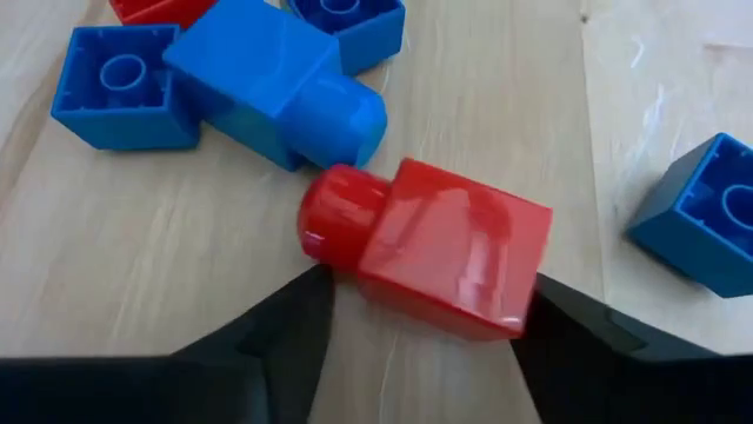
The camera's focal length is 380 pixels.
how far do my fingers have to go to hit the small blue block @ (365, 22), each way Left 1.5 centimeters; up 7.0 centimeters; forward 3.5 centimeters
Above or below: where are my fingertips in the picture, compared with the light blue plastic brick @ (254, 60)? Below
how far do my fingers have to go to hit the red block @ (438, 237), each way Right 0.3 centimeters; up 2.2 centimeters; back 2.0 centimeters
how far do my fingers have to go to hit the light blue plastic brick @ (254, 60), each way Left 4.3 centimeters; up 5.8 centimeters; forward 1.4 centimeters
